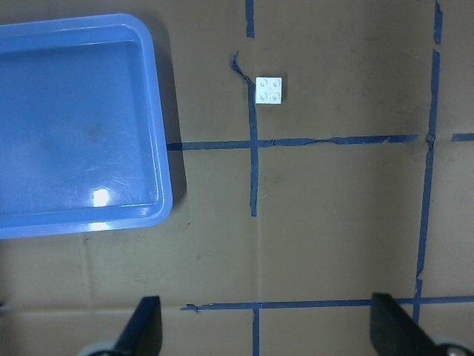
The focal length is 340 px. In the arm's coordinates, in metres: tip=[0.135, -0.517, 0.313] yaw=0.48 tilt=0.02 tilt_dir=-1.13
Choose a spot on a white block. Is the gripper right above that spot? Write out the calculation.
White block: pixel (269, 87)
Spot straight below the gripper: (248, 189)
Error right in the picture ≈ 0.028 m
Error up in the picture ≈ 0.133 m
Picture right, in the arm's axes = (cos(yaw), sin(yaw)) = (cos(0.48), sin(0.48)) = (0.887, 0.462)
Picture up, in the arm's axes = (-sin(yaw), cos(yaw)) = (-0.462, 0.887)
Move = error right × picture right + error up × picture up = 0.028 × (0.887, 0.462) + 0.133 × (-0.462, 0.887) = (-0.037, 0.131) m
Goal = tip + move = (0.135, -0.517) + (-0.037, 0.131) = (0.098, -0.386) m
Length of the move = √((-0.037)² + 0.131²) = 0.136 m
Lined up (within 0.02 m)? 0.136 ≥ 0.02, so no
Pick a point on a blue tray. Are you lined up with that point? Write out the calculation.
Blue tray: pixel (84, 159)
Spot straight below the gripper: (248, 189)
Error right in the picture ≈ -0.221 m
Error up in the picture ≈ 0.045 m
Picture right, in the arm's axes = (cos(yaw), sin(yaw)) = (cos(0.48), sin(0.48)) = (0.887, 0.462)
Picture up, in the arm's axes = (-sin(yaw), cos(yaw)) = (-0.462, 0.887)
Move = error right × picture right + error up × picture up = -0.221 × (0.887, 0.462) + 0.045 × (-0.462, 0.887) = (-0.217, -0.062) m
Goal = tip + move = (0.135, -0.517) + (-0.217, -0.062) = (-0.082, -0.579) m
Length of the move = √((-0.217)² + (-0.062)²) = 0.226 m
Lined up (within 0.02 m)? 0.226 ≥ 0.02, so no
